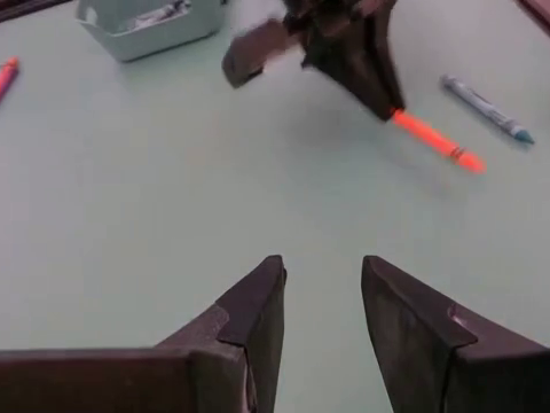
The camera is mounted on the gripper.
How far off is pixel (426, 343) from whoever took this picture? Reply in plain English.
The range from the camera to pixel (426, 343) is 65 millimetres.

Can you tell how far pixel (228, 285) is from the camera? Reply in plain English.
Pixel (228, 285) is at a depth of 266 millimetres.

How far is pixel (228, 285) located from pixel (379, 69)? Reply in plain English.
The distance of pixel (228, 285) from pixel (379, 69) is about 197 millimetres.

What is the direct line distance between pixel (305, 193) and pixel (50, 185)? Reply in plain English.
distance from pixel (305, 193) to pixel (50, 185) is roughly 247 millimetres

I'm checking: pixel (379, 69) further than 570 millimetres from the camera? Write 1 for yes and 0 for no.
0

